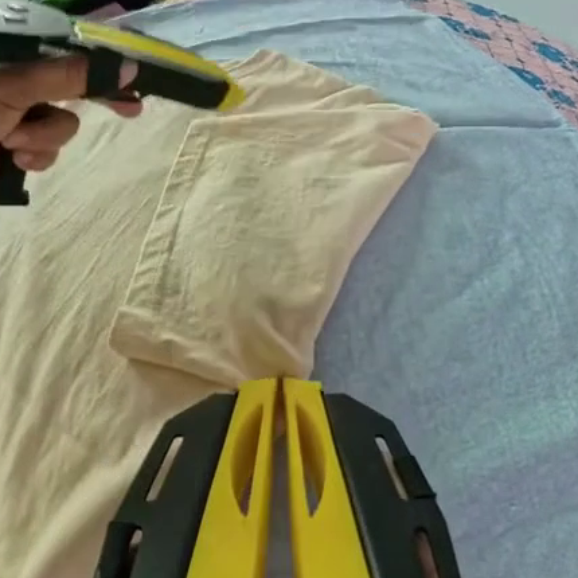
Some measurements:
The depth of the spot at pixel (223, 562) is 6 centimetres.
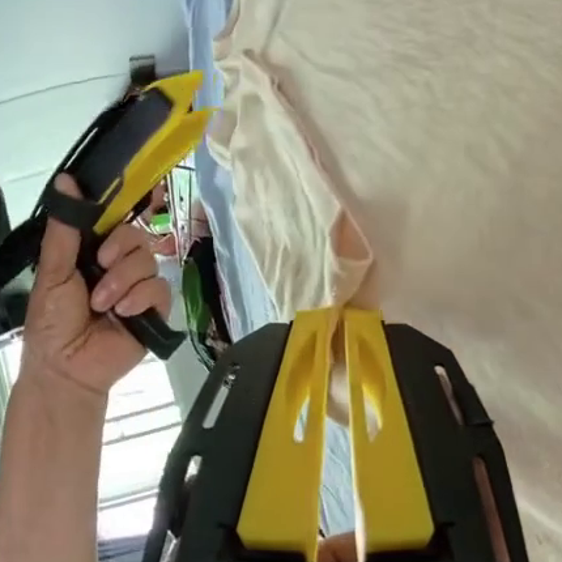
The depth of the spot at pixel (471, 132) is 12 centimetres.
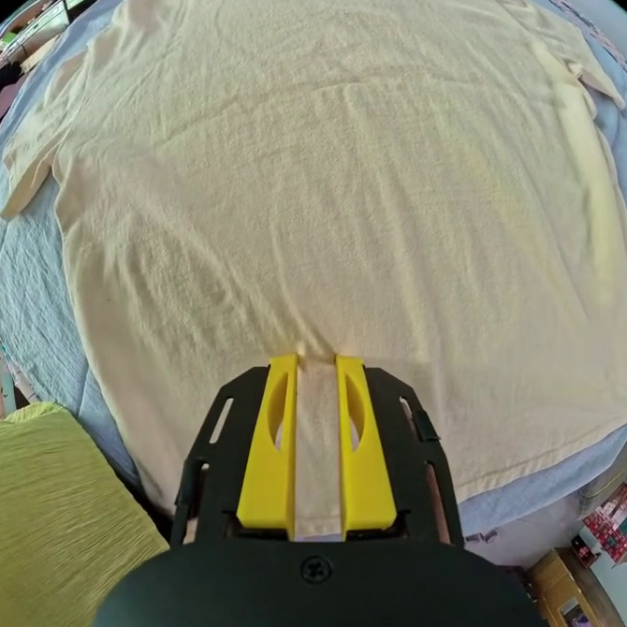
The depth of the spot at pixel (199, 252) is 18 centimetres.
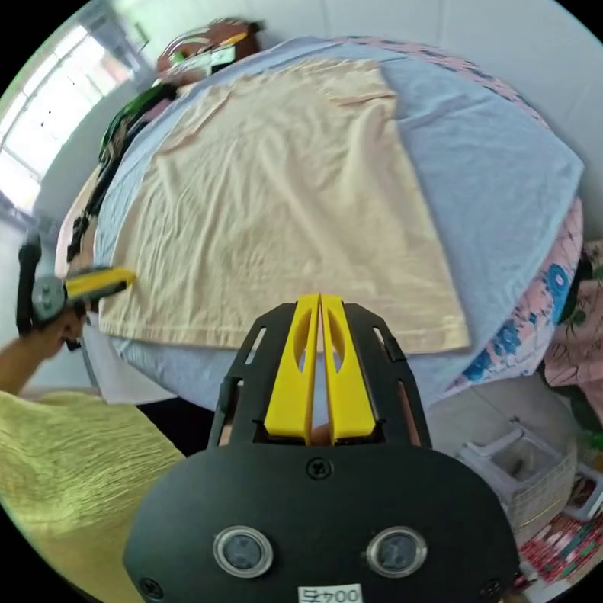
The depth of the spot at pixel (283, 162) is 28 centimetres.
